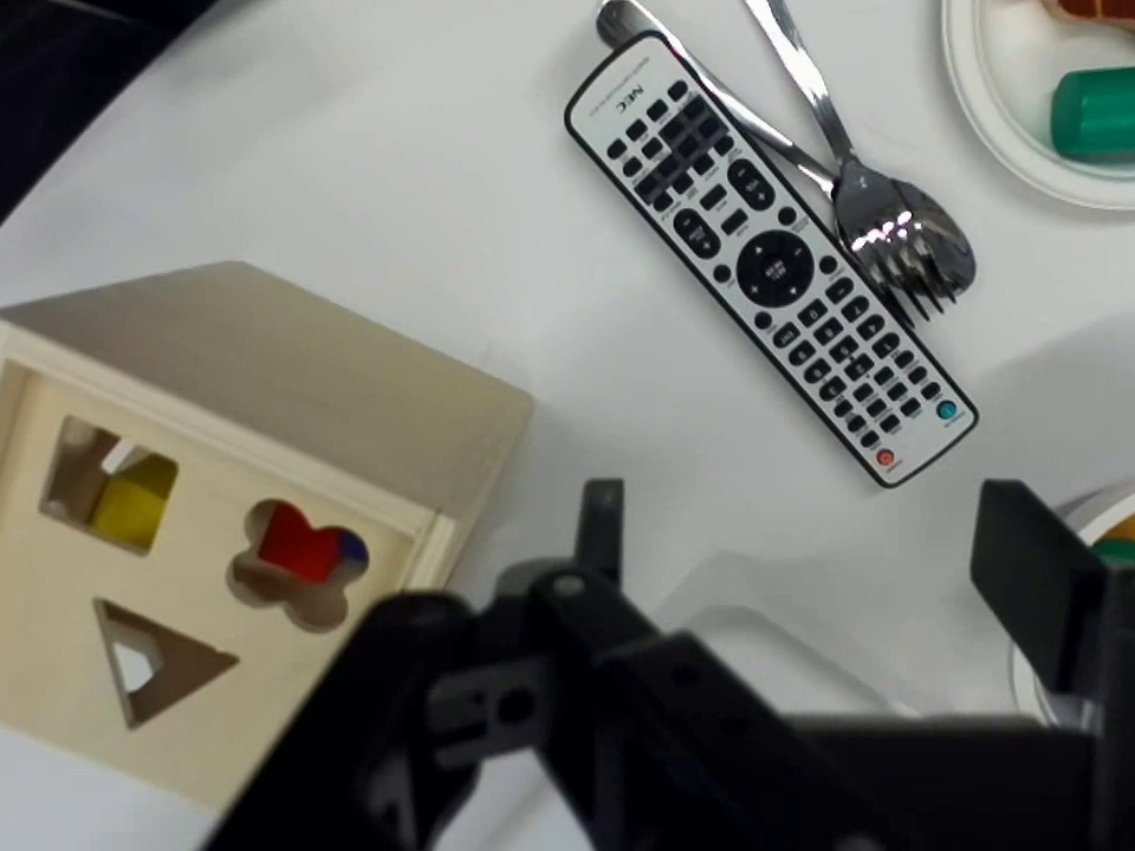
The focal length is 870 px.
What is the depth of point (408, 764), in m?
0.091
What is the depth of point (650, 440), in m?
0.388
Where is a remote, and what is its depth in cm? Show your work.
Position in the image: (774, 266)
Edge pixels: (600, 66), (940, 455)
Size in pixels = √((940 − 600)² + (455 − 66)²) = 517 px
Real size ≈ 21.6 cm
Depth = focal length × real size ÷ size in pixels = 870 × 21.6 ÷ 517 = 36.3 cm
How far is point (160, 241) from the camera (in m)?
0.365
